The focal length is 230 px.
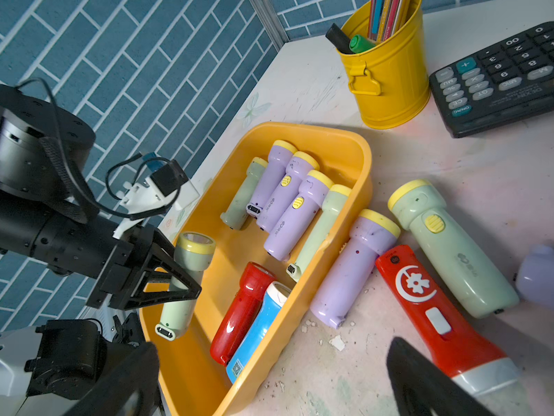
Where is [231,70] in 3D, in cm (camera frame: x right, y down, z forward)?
(-12.7, -35.5, 65.5)

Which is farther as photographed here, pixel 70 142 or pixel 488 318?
pixel 488 318

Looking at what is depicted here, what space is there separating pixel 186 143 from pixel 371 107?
488 mm

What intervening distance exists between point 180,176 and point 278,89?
43.1 cm

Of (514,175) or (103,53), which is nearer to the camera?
(514,175)

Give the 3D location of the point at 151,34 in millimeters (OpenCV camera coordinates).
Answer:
(-279, -358, 517)

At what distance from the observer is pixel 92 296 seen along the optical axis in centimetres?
19.2

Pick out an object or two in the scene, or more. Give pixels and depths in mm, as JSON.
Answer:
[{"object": "gripped pale green flashlight", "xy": [176, 312], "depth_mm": 253}]

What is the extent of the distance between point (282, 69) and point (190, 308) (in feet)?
1.881

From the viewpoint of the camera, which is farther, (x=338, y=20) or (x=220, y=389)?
(x=338, y=20)

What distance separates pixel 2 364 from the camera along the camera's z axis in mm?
258

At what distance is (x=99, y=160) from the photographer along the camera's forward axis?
522mm

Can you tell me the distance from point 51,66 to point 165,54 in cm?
21.8

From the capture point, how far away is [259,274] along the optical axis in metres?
0.292

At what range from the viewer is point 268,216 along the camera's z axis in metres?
0.335

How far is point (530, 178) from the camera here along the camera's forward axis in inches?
9.32

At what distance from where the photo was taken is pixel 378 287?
26.0 centimetres

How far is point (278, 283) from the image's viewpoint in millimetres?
293
